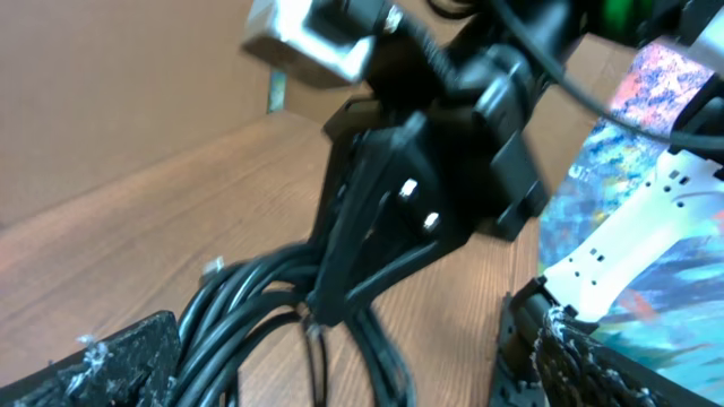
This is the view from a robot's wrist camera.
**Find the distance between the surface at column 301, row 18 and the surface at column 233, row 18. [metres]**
~0.835 metres

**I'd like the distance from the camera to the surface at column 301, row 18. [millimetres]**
The camera is 123 millimetres from the surface at column 301, row 18.

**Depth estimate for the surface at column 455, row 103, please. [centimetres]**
I'd estimate 14.5 centimetres.

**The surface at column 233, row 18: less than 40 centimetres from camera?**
No.

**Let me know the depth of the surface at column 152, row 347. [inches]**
Depth: 3.3 inches.

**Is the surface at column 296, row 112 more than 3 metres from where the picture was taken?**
No.

